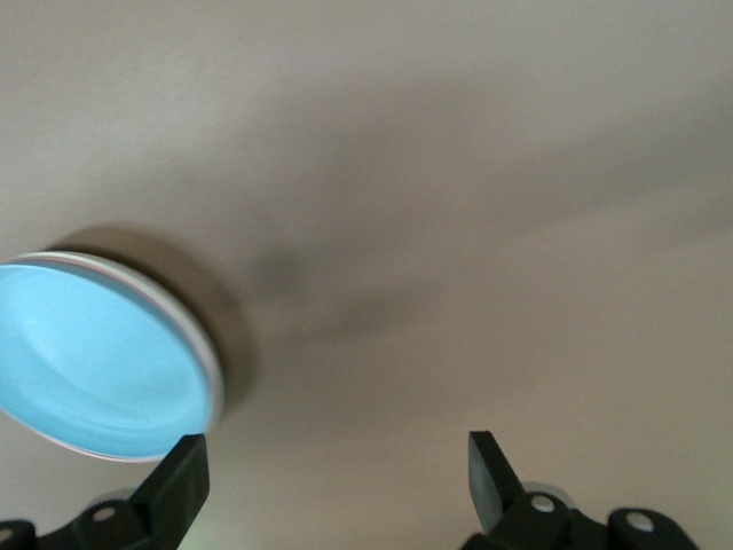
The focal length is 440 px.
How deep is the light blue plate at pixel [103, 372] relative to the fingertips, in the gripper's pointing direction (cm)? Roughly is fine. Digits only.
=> 18
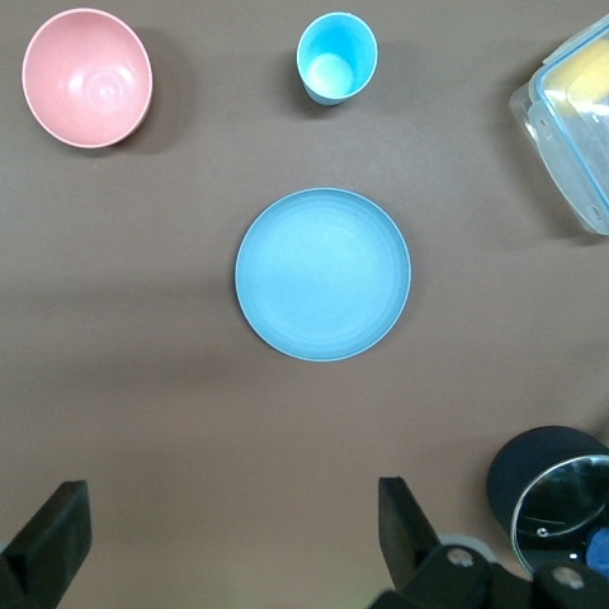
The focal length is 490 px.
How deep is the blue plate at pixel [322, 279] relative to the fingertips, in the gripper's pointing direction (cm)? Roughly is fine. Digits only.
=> 43
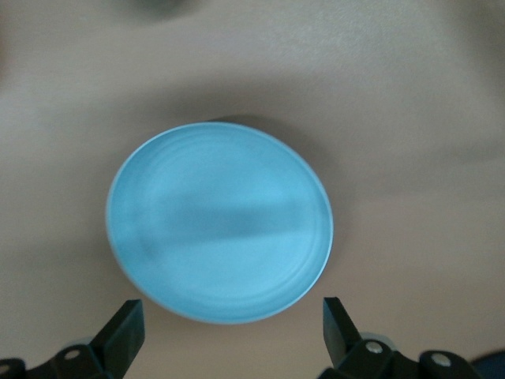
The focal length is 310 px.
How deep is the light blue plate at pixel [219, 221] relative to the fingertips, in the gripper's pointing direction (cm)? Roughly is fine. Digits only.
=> 13
